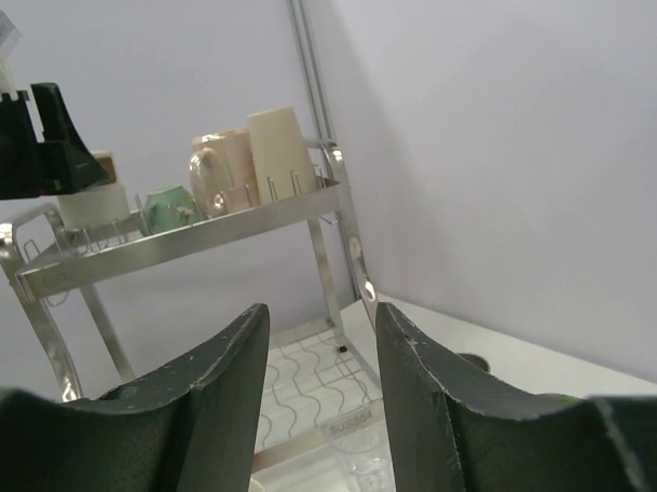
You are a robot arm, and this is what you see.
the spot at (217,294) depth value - 88.0 cm
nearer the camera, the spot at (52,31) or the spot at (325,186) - the spot at (325,186)
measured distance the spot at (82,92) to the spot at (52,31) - 9.3 cm
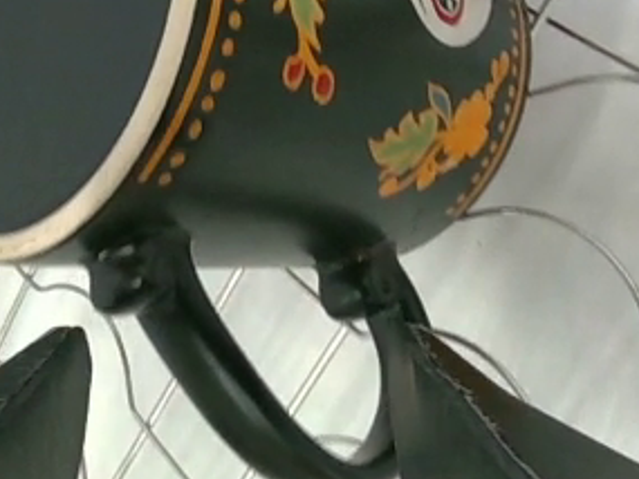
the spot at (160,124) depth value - 12.8 cm
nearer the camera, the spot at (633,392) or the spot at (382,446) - the spot at (382,446)
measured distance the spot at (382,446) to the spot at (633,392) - 9.3 cm
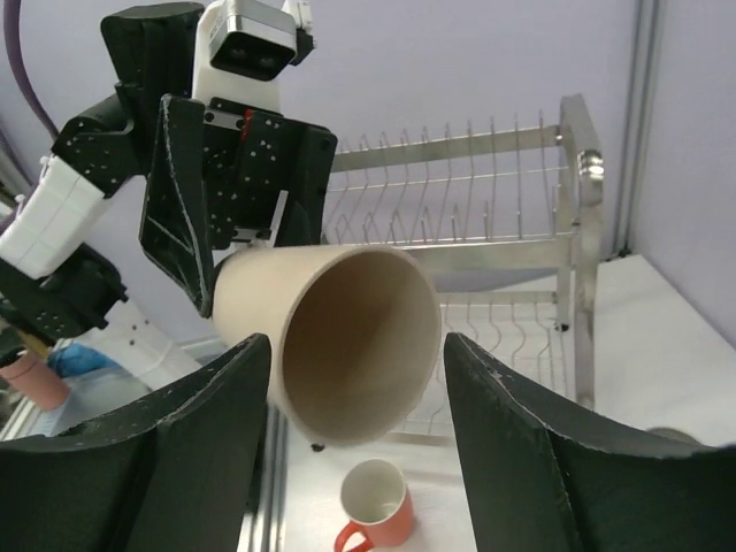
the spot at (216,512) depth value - 9.4 cm
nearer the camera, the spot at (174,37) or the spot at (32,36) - the spot at (174,37)
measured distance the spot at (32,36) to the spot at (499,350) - 82.4 cm
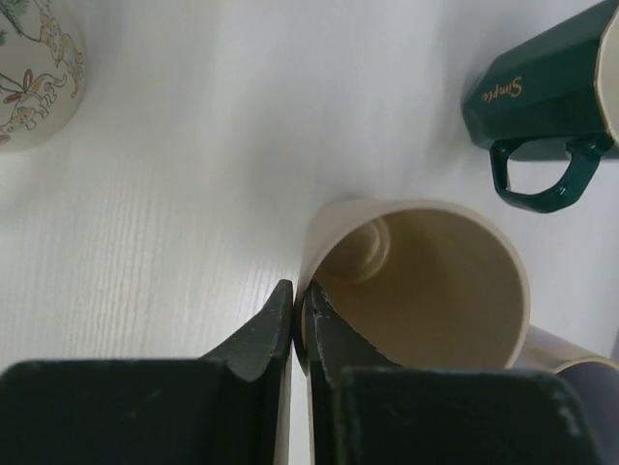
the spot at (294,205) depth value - 25.3 cm
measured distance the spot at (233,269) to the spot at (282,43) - 14.7 cm
